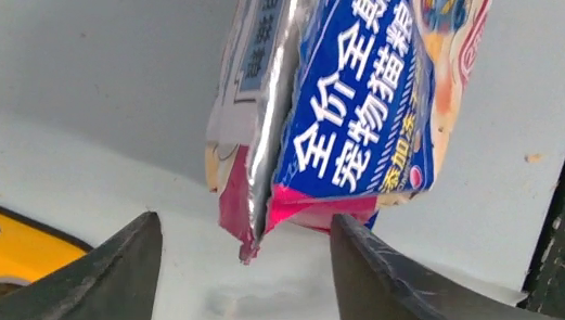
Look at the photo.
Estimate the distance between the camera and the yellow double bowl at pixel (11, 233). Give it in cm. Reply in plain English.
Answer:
The yellow double bowl at pixel (11, 233) has a depth from the camera of 42 centimeters.
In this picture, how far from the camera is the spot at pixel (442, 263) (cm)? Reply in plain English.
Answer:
The range from the camera to the spot at pixel (442, 263) is 39 centimeters.
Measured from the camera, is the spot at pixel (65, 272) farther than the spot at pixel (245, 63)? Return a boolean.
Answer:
False
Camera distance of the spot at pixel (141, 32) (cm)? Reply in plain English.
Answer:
In camera coordinates, the spot at pixel (141, 32) has a depth of 45 centimeters.
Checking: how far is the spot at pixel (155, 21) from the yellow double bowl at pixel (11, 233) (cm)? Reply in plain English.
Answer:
The 3D distance between the spot at pixel (155, 21) and the yellow double bowl at pixel (11, 233) comes to 25 centimeters.
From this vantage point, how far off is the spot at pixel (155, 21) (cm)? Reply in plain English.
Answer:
The distance between the lens and the spot at pixel (155, 21) is 45 centimeters.
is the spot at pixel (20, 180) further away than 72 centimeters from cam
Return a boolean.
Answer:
False
